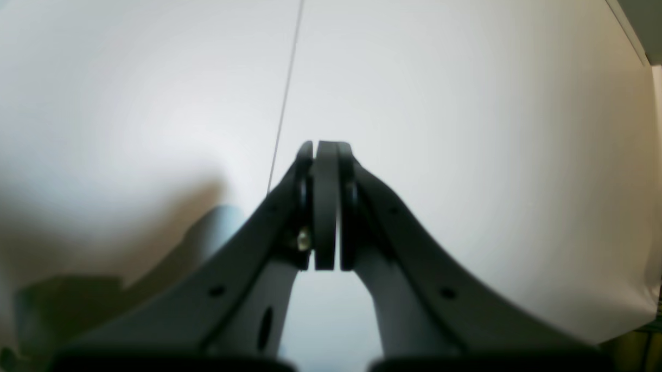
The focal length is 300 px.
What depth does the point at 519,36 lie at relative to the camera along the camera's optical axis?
410mm

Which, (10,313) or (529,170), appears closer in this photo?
(10,313)

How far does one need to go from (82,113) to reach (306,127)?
133 millimetres

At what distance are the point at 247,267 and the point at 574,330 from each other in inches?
27.18

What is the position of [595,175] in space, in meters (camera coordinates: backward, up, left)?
(-0.581, 0.020, -0.523)

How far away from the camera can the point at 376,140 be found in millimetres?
266

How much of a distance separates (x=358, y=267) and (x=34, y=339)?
0.558 ft

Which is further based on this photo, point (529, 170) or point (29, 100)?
point (529, 170)

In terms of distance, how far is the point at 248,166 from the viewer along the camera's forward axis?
0.20m

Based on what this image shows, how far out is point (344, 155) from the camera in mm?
107

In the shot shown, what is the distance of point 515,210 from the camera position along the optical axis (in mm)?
403

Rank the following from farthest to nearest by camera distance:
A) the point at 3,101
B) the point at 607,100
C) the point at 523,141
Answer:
the point at 607,100 → the point at 523,141 → the point at 3,101

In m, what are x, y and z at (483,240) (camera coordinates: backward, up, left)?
(-0.359, -0.066, -0.184)

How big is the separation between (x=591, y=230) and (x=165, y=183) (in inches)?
28.41

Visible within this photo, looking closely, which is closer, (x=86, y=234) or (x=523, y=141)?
(x=86, y=234)

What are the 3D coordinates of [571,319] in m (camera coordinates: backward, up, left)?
(-0.515, -0.235, -0.421)

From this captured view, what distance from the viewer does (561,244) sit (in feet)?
1.60

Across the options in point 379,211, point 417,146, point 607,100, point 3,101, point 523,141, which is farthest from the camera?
point 607,100

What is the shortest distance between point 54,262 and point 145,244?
0.04 m

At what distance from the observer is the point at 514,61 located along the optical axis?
40.2 centimetres

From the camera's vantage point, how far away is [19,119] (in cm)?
14.1

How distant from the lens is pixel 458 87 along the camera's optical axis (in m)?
0.33

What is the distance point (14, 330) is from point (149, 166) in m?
0.10
